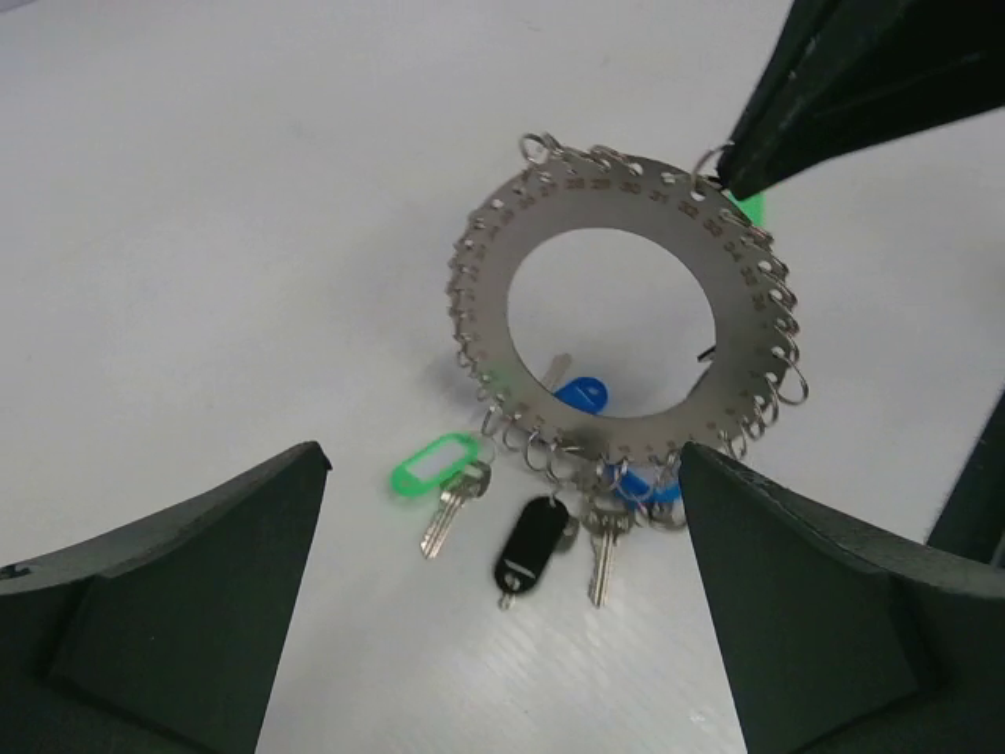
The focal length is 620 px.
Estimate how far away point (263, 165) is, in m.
0.391
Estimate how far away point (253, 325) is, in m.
0.324
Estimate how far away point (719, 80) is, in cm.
48.1
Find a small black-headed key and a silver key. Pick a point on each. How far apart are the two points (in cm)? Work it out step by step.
Small black-headed key: at (539, 530), depth ≈ 27.5 cm
Silver key: at (468, 486), depth ≈ 28.7 cm
Gap in the image plane ≈ 3.7 cm
Depth gap = 28.7 - 27.5 = 1.2 cm
Distance = sqrt(gap in the image plane^2 + depth gap^2) = sqrt(3.7^2 + 1.2^2) = 3.9 cm
